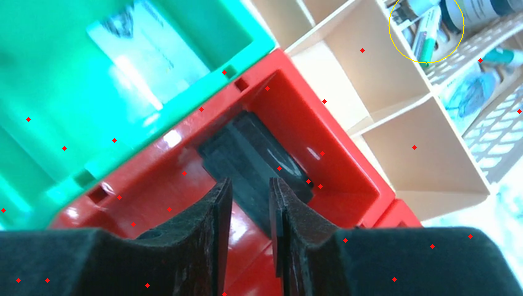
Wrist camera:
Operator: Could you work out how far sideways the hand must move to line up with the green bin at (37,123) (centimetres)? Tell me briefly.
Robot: Looks like 15 cm to the left.
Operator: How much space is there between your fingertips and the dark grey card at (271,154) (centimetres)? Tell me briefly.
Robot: It measures 8 cm.
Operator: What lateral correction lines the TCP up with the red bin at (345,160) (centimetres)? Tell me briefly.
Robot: I'd say 6 cm to the right.
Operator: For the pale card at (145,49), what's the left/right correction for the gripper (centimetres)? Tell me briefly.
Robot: Approximately 8 cm to the left.
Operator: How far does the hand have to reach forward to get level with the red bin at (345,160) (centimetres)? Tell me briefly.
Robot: 2 cm or so.
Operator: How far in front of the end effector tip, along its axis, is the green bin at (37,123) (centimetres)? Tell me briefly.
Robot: It's 5 cm.
